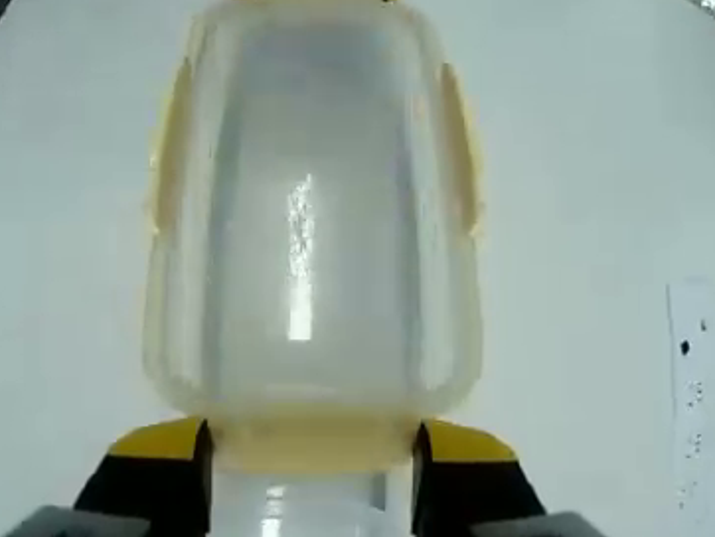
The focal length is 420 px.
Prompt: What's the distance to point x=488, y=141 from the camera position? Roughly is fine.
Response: 25 cm.

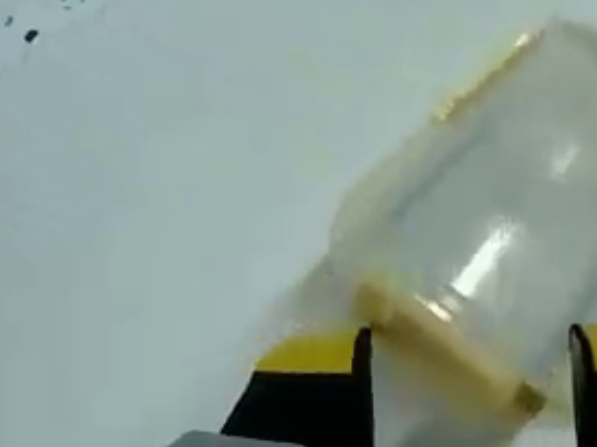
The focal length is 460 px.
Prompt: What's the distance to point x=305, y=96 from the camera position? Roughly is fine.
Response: 24 cm.

